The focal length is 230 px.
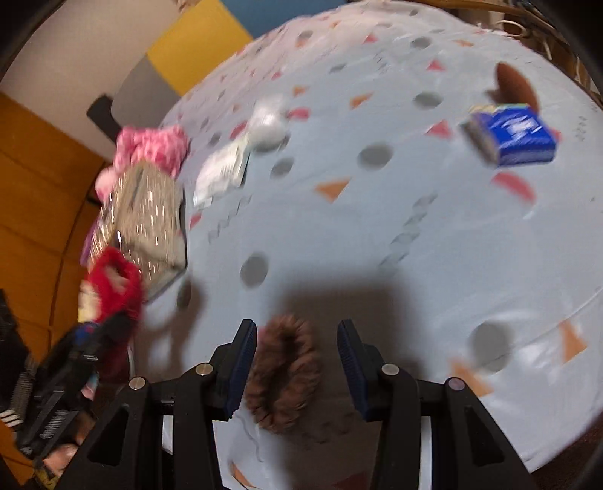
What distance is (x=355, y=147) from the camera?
189 mm

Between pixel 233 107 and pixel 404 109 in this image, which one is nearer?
pixel 404 109

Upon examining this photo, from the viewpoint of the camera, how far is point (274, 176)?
0.752 feet

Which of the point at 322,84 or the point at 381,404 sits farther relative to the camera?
the point at 322,84

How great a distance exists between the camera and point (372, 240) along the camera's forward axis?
153 mm

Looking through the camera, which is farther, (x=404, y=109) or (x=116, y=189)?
(x=116, y=189)

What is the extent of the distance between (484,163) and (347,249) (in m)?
0.134

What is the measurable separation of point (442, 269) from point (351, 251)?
0.064 metres

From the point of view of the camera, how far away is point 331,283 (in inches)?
6.20

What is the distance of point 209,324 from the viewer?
0.200m

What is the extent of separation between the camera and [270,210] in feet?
0.699

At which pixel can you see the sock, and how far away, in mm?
[113,283], 108 mm

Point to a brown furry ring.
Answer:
(283,373)

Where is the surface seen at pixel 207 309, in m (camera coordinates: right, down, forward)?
(-0.085, 0.045, 0.208)

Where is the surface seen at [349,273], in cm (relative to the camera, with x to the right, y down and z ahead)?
(3.6, 0.7, 15.3)

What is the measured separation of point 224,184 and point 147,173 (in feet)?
0.401

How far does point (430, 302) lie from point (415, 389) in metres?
0.071

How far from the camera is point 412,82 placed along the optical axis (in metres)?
0.181

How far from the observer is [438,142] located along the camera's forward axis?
148 mm
